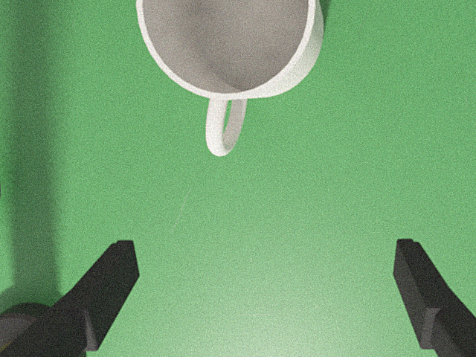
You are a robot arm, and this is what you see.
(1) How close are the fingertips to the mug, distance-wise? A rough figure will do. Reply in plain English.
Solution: Measured from the fingertips, the mug is 179 millimeters away.
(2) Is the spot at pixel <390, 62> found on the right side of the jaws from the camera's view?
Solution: Yes.
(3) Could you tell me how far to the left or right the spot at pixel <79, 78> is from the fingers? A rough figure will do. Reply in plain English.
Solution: The horizontal offset in the image from the tool tip to the spot at pixel <79, 78> is 150 millimeters left.
